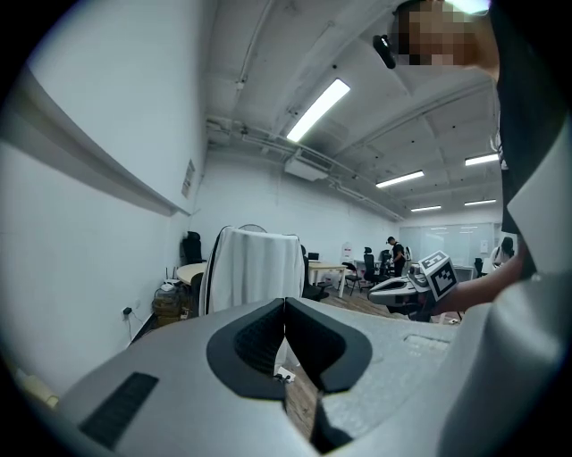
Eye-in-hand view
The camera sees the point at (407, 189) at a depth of 437.6 cm.
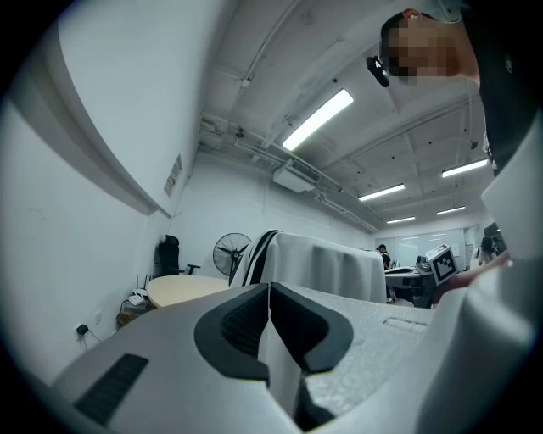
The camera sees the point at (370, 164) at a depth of 295.0 cm.
